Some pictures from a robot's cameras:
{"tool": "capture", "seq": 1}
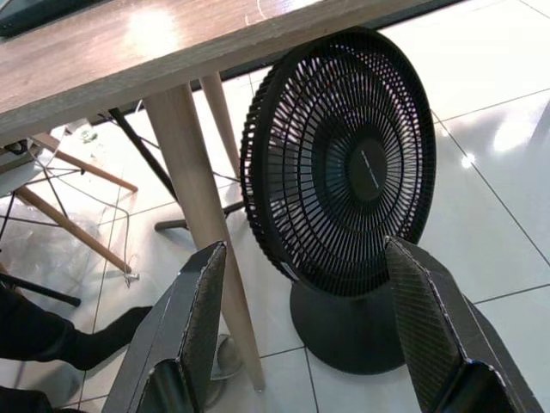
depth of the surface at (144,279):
95.6cm
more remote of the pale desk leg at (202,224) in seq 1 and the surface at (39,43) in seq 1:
The pale desk leg at (202,224) in seq 1
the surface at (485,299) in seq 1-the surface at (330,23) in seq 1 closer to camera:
The surface at (330,23) in seq 1
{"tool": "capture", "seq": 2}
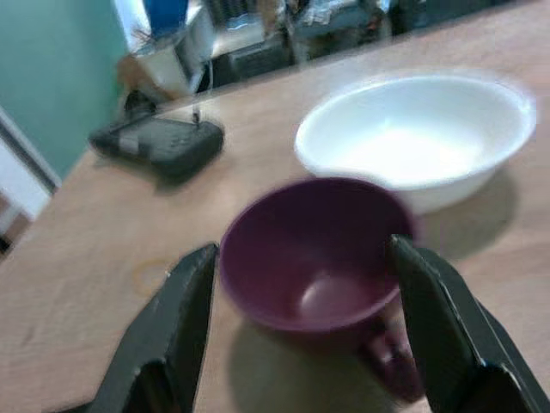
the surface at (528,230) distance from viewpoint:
19.3cm
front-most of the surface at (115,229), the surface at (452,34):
The surface at (115,229)
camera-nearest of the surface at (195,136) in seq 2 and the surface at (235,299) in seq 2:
The surface at (235,299) in seq 2
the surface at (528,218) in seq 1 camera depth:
80.7cm
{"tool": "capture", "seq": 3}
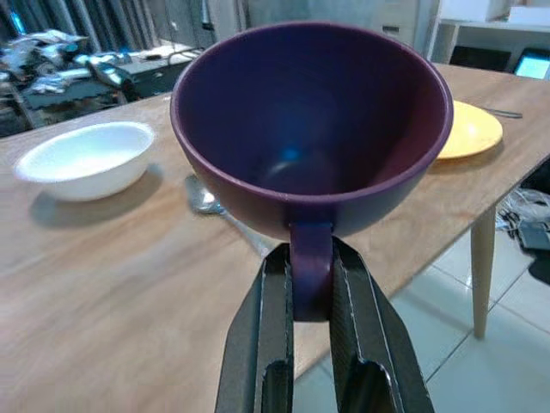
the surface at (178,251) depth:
29.7cm
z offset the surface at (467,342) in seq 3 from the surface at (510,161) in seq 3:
56.4cm
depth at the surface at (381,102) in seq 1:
41.9cm
